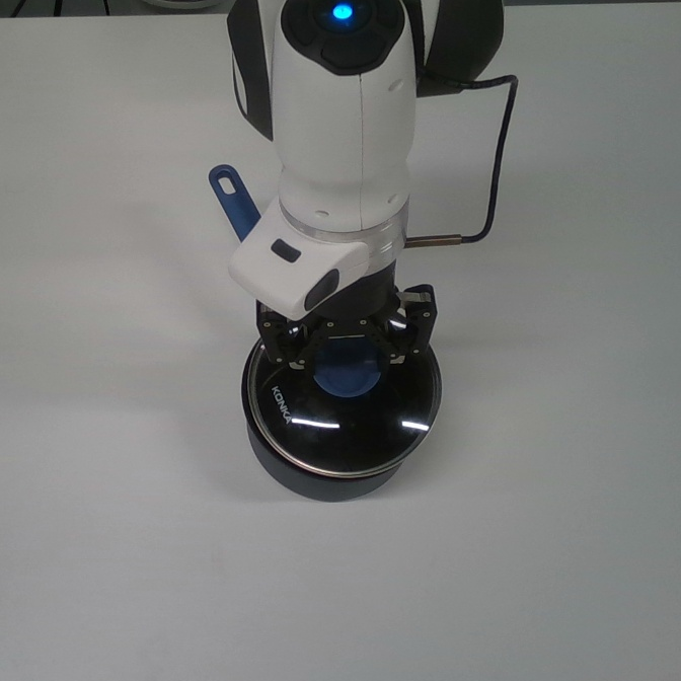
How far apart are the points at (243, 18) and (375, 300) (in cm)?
21.0
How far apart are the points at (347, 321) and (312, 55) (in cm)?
22.1
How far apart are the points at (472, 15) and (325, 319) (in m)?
0.226
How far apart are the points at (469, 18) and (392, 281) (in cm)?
18.4
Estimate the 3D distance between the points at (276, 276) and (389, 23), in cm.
17.0
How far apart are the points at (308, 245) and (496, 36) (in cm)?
18.4
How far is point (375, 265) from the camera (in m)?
0.601
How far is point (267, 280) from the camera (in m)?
0.582
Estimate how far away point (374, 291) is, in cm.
63.5
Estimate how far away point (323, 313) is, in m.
0.653
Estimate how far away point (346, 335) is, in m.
0.712
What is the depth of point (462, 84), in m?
0.613
